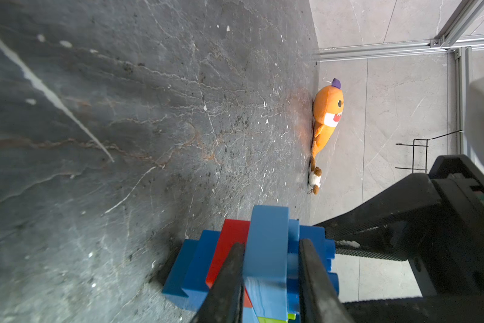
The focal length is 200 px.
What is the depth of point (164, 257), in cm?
13.5
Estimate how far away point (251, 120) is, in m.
0.246
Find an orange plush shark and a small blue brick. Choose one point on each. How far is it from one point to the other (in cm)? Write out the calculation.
Orange plush shark: at (327, 107), depth ≈ 62.2 cm
Small blue brick: at (173, 292), depth ≈ 12.3 cm
Difference in the image plane ≈ 29.3 cm
Depth difference = 62.2 - 12.3 = 49.9 cm
Total distance = √(difference in the image plane² + depth difference²) = √(29.3² + 49.9²) = 57.9 cm
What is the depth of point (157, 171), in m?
0.127
